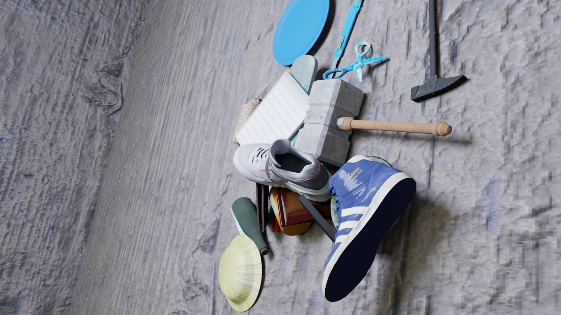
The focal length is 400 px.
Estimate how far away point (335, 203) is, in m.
0.692
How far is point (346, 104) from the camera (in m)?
0.685
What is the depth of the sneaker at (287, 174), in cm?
79.2
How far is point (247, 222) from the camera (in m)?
0.945
